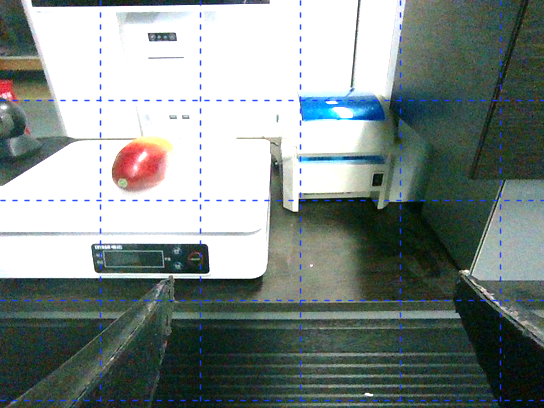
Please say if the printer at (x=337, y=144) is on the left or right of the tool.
right

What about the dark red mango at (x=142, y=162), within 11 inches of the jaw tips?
No

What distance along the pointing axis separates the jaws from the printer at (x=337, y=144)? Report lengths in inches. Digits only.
16.2

